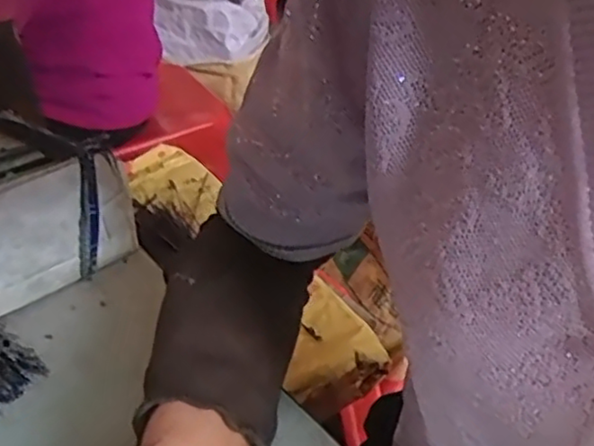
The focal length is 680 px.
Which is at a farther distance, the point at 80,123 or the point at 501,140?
the point at 80,123

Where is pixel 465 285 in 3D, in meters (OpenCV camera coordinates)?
(0.056, 0.021, 0.222)

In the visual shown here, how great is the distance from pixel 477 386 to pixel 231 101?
1.372 meters

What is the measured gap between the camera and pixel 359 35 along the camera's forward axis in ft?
0.830

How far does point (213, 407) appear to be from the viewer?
0.284 m

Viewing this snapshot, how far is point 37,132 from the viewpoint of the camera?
0.484 m

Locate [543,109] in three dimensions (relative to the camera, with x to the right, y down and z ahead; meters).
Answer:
(0.072, -0.033, 0.194)

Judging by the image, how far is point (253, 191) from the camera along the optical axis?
33.1cm

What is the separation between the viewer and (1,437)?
35.7 cm

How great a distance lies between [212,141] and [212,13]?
0.491m

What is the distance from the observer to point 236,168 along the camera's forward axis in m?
0.329

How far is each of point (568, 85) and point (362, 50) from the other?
0.091 m

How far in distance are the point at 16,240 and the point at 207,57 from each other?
1209 millimetres

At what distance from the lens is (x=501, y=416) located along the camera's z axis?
231 millimetres

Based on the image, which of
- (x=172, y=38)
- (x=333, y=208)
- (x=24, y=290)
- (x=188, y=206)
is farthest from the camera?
(x=172, y=38)

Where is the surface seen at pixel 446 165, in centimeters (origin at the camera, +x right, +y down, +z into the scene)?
(5.0, -1.9, 22.4)

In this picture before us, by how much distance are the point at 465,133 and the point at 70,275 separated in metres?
0.310

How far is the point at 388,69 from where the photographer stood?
9.01 inches

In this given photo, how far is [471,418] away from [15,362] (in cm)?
25.2

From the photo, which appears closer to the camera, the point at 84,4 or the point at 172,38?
the point at 84,4

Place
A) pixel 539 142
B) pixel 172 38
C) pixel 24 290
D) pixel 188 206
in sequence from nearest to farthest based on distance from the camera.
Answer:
pixel 539 142 → pixel 24 290 → pixel 188 206 → pixel 172 38

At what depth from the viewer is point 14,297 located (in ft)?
1.382
